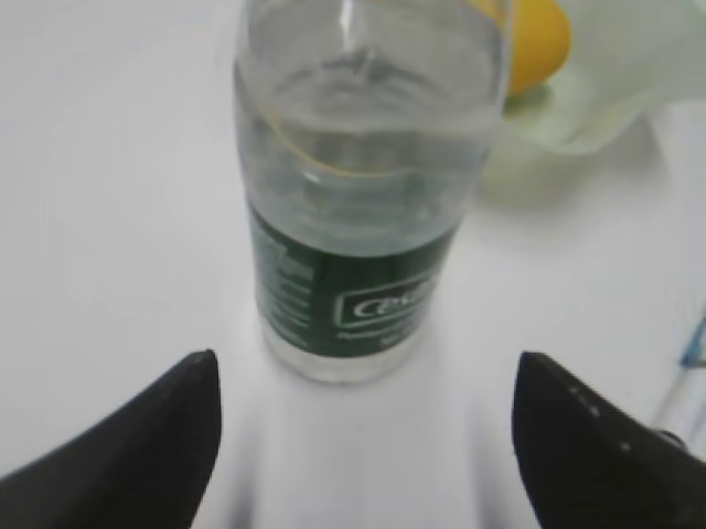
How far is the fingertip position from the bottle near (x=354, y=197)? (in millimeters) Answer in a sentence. The gap from the gripper tips to the bottle near (x=354, y=197) is around 46mm.
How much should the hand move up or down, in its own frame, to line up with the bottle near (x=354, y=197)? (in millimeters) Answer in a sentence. In the end effector's frame, the vertical correction needed to align with the bottle near (x=354, y=197) is 46mm up.
